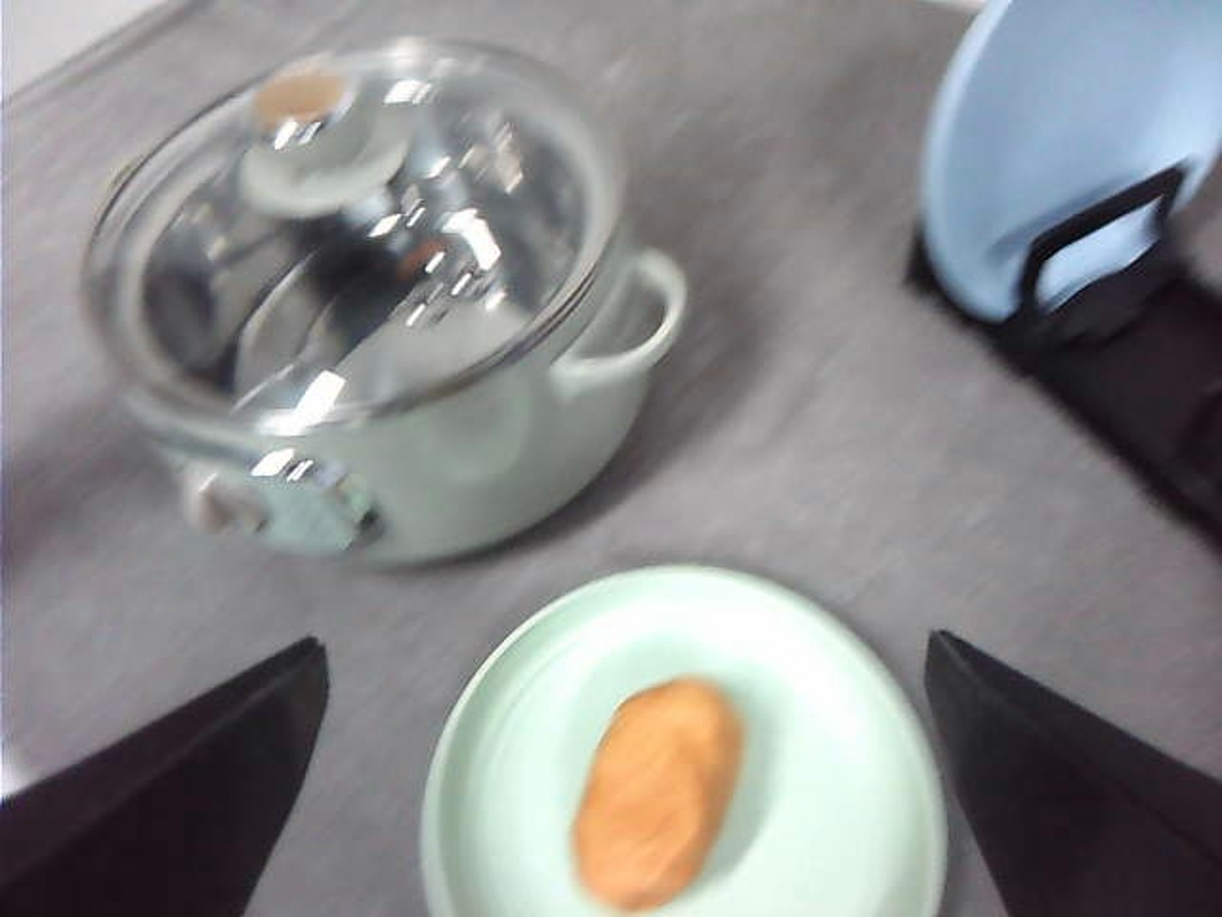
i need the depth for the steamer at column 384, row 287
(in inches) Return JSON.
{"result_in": 20.0}

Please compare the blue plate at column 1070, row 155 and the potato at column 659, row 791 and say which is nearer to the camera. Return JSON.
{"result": "potato"}

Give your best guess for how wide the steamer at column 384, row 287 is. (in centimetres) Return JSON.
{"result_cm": 22.9}

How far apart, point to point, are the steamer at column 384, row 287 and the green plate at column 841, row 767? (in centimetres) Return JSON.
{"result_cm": 35.7}

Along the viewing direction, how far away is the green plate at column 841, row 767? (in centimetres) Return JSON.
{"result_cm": 36.1}

